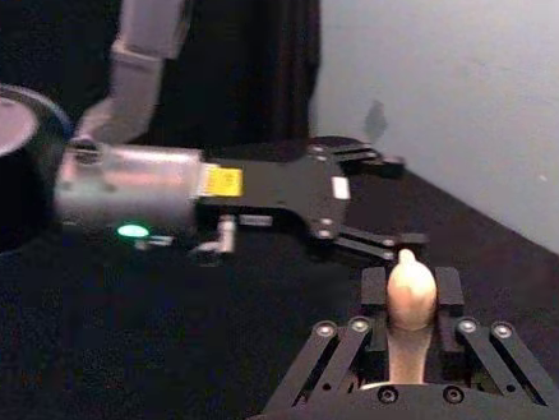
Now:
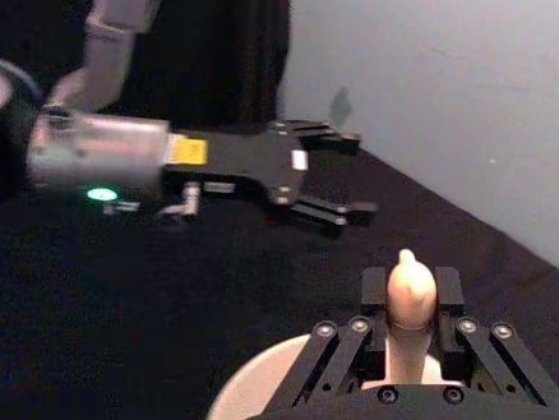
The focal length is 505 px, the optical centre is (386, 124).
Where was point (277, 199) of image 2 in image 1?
[319, 233]
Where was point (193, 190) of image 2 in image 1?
[228, 225]
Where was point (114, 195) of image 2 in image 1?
[145, 232]
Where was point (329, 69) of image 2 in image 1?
[363, 82]
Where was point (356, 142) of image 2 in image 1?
[400, 165]
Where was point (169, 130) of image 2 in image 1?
[201, 160]
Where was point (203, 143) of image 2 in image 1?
[238, 173]
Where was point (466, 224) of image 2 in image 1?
[514, 244]
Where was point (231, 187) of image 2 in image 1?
[269, 219]
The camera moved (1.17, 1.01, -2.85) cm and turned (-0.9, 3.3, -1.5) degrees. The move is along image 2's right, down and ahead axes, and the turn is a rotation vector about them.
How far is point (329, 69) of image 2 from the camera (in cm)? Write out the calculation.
Same point in image 1: (363, 82)
Lens distortion: small
With the camera's turn undone = (363, 82) rotated by (0.9, -3.3, 1.5) degrees = (335, 73)
Parallax in x = 335 − 329 = 6 px, too small to triangulate
Depth ≈ 87.8 cm
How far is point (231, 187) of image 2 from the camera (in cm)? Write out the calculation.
Same point in image 1: (269, 219)
Lens distortion: small
With the camera's turn undone = (269, 219) rotated by (0.9, -3.3, 1.5) degrees = (236, 209)
Parallax in y = 209 − 187 = 22 px
Pixels from centre = 209 − 124 = 85 px
Depth = (focal length × move down − pixels from centre × move ahead) ÷ parallax = (505 × 1.01 − 85 × (-2.85)) ÷ 22 = (510.05 − (-242.25)) ÷ 22 = 752.3 ÷ 22 = 34.2 cm
